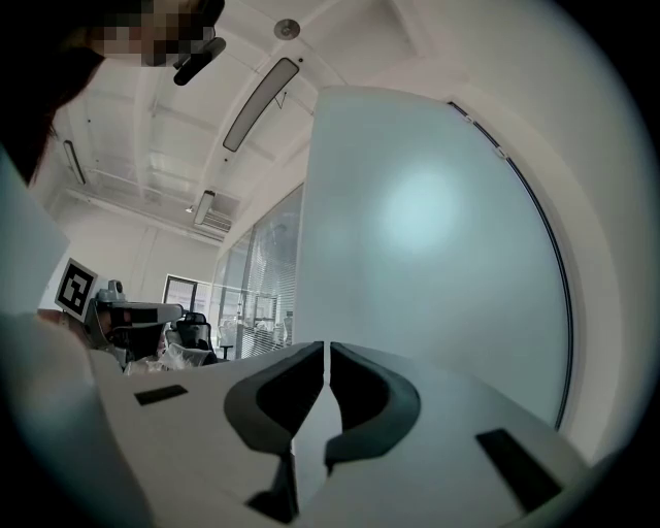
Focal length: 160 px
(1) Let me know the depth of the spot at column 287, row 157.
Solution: 202.8 centimeters
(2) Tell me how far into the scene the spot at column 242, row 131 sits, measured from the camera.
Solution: 115.3 centimeters
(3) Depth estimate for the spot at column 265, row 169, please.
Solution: 251.4 centimeters
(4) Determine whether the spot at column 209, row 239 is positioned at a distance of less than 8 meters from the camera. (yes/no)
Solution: yes
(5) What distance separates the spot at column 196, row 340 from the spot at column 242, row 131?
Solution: 266.5 centimeters
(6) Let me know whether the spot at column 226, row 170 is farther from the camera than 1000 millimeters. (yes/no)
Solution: yes
